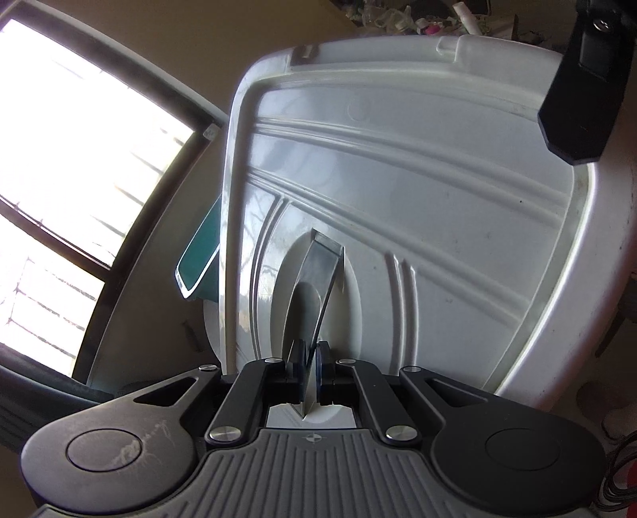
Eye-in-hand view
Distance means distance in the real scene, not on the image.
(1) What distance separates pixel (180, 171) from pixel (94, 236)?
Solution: 49.5 centimetres
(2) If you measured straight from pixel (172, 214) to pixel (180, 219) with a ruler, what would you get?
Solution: 4.0 centimetres
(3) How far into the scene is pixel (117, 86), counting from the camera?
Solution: 89.9 centimetres
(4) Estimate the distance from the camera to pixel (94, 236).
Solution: 107.1 centimetres
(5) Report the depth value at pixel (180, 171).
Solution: 119.9 centimetres
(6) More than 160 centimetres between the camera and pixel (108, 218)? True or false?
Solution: false
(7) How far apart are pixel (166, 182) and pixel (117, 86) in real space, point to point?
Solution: 53.7 centimetres
